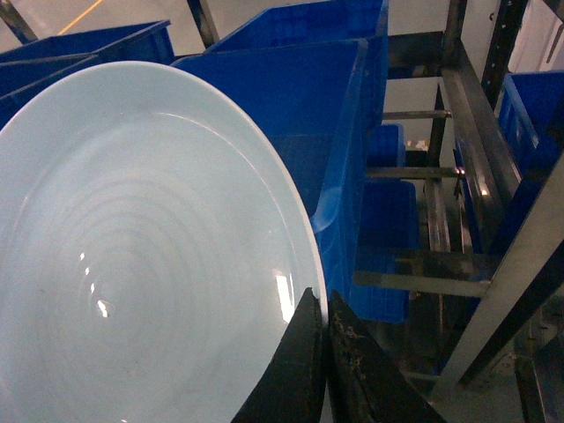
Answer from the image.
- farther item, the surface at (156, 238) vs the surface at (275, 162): the surface at (156, 238)
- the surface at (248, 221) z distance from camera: 117 mm
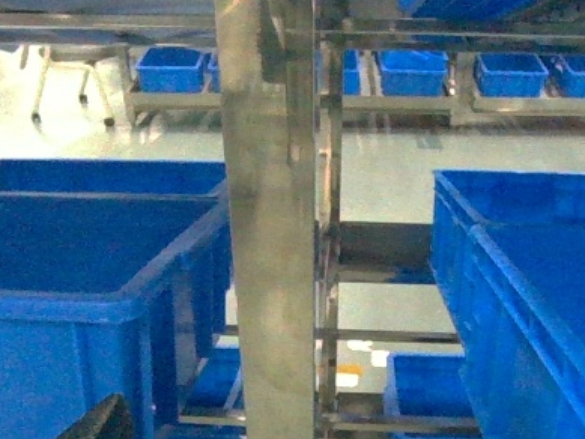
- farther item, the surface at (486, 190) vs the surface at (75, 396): the surface at (486, 190)
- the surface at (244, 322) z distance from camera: 290 mm
